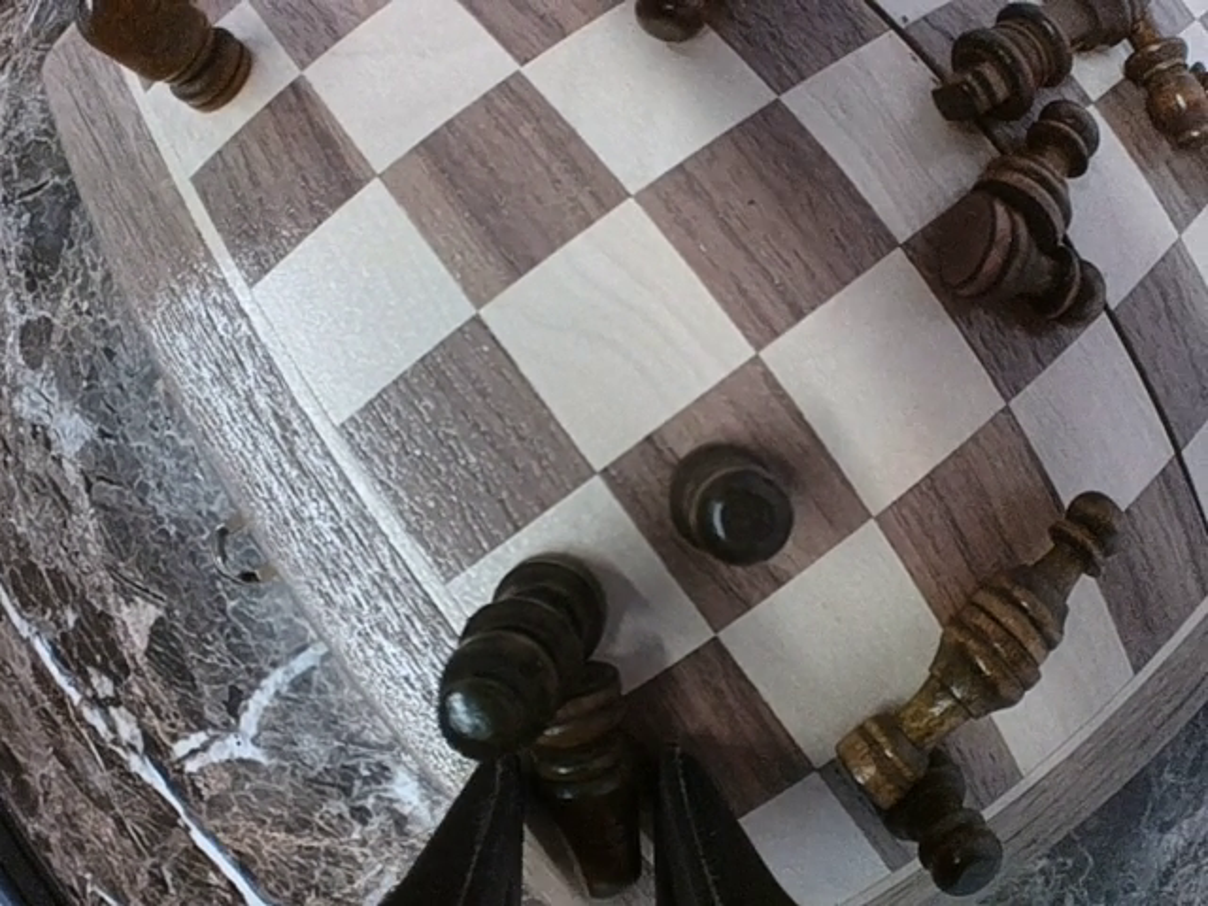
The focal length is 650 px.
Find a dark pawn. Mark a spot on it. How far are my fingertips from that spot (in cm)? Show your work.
Where the fingertips would meet: pixel (588, 782), depth ≈ 9.4 cm
Dark pawn: pixel (731, 510), depth ≈ 6.8 cm
Forward = object depth - fingertip depth = 6.8 - 9.4 = -2.6 cm
Right of the fingertips ≈ 1.5 cm
Down from the fingertips ≈ -4.6 cm
Total distance = √(forward² + right² + down²) = √((-2.6)² + 1.5² + (-4.6)²) = 5.5 cm
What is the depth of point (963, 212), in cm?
8.0
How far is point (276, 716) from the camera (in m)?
0.13
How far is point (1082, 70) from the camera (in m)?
0.08
